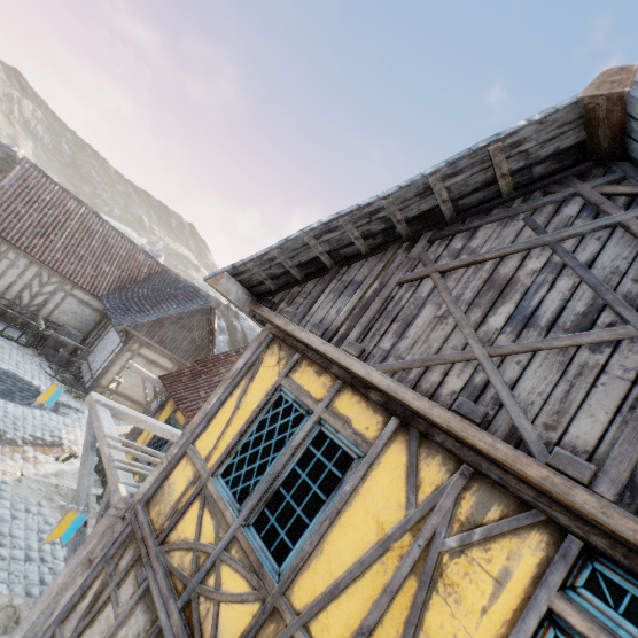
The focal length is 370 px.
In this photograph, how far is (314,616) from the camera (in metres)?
2.84

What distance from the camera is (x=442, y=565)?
8.51 feet

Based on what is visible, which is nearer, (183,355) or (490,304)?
(490,304)

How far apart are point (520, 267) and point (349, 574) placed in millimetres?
2891

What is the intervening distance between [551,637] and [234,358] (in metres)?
11.1

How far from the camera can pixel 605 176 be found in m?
3.26

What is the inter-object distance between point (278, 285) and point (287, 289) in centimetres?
15

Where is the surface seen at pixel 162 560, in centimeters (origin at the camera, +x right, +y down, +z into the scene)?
(-170, 262, 391)

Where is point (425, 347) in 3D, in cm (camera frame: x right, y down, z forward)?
(95, 25, 334)

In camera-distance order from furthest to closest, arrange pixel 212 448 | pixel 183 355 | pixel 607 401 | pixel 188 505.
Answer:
pixel 183 355 → pixel 212 448 → pixel 188 505 → pixel 607 401

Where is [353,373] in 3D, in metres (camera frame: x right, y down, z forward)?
(0.34, 0.53, 3.60)

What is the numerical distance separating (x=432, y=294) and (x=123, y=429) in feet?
45.8

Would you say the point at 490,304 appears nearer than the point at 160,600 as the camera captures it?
Yes

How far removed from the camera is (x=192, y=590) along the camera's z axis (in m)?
3.51

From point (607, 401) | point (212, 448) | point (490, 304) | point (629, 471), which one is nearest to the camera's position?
point (629, 471)

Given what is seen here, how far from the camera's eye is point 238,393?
478 centimetres

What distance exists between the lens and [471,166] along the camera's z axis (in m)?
3.53

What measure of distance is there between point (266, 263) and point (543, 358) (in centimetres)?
319

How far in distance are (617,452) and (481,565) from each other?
3.69 feet

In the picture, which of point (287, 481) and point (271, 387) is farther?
point (271, 387)

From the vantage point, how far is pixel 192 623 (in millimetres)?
3357

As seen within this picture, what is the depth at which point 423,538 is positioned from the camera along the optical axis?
8.90 feet

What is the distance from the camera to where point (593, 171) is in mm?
3390
